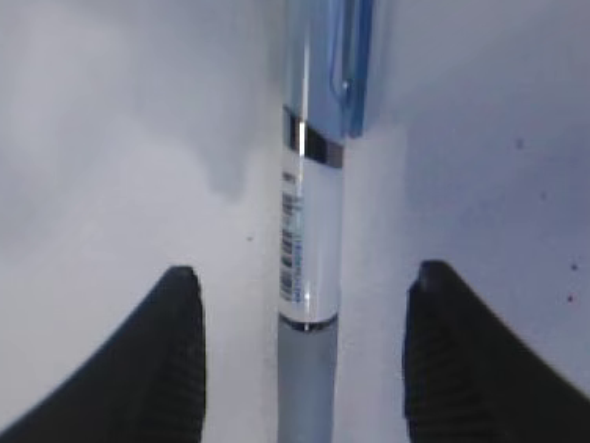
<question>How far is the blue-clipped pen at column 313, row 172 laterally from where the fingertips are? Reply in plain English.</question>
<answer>Probably 3 mm right.</answer>
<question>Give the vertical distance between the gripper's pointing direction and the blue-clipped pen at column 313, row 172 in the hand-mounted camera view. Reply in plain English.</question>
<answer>You need 8 mm up.</answer>
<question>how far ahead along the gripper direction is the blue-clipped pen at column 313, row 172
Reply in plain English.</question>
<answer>I'd say 22 mm.</answer>
